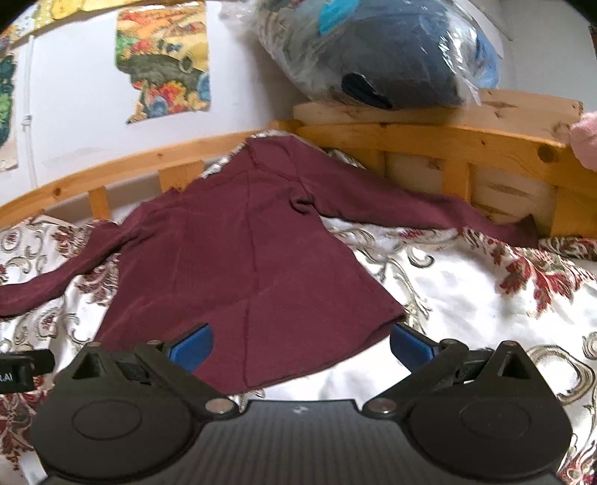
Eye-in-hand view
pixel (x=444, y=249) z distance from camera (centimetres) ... 26.7
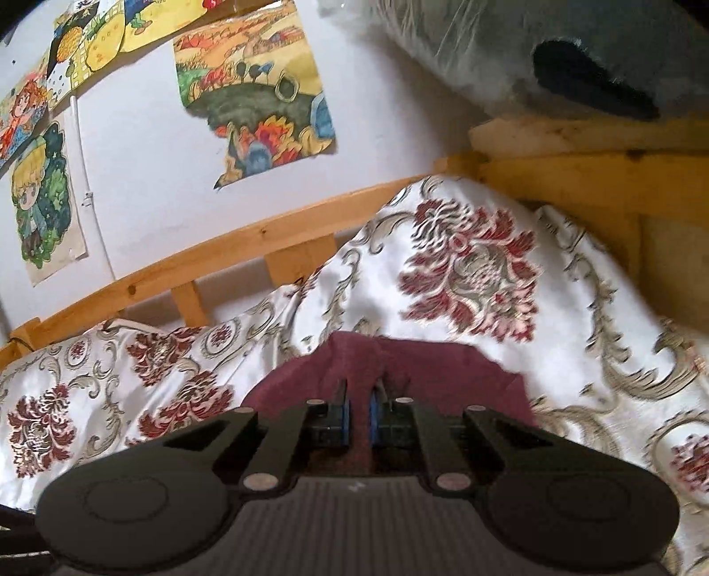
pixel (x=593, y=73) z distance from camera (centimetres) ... 12.9
